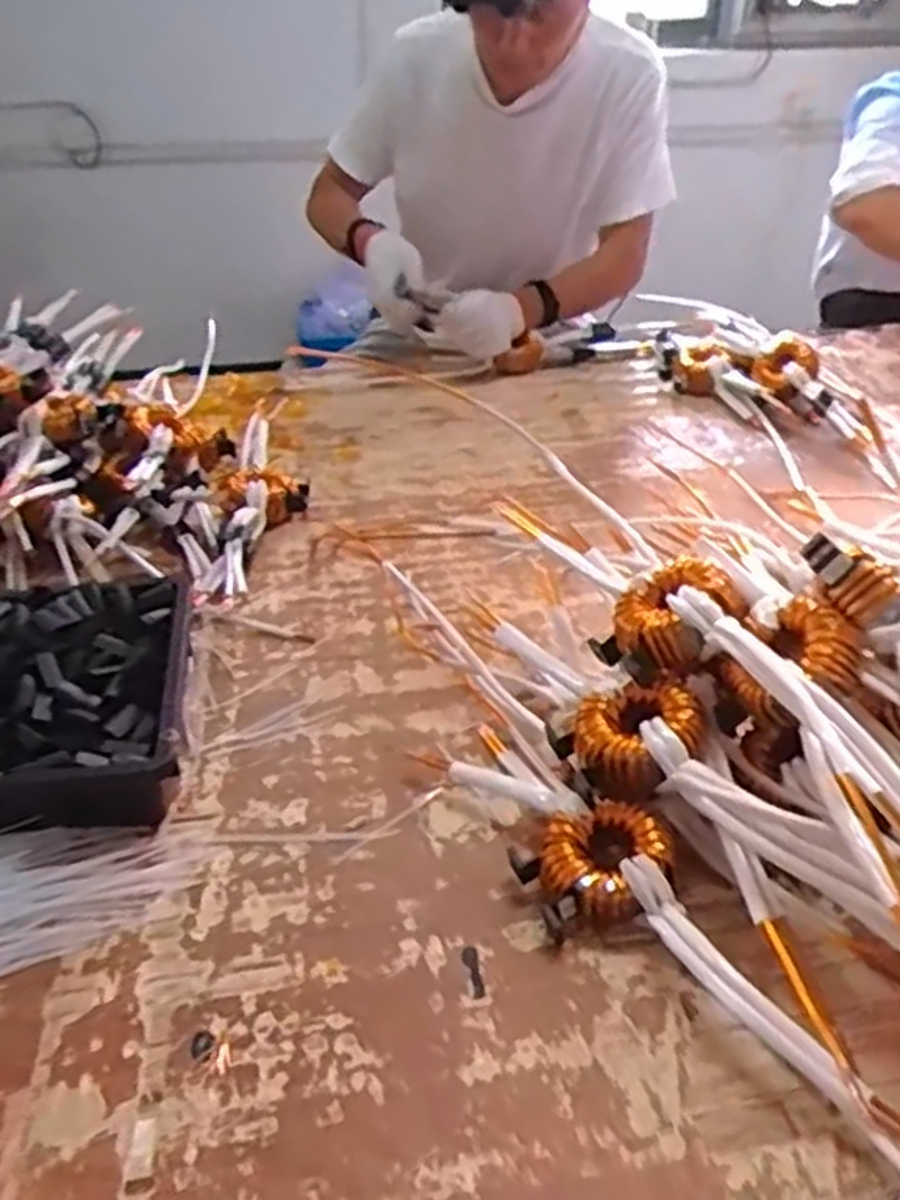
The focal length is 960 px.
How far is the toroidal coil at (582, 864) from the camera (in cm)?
58.4
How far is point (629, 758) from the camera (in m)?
0.575
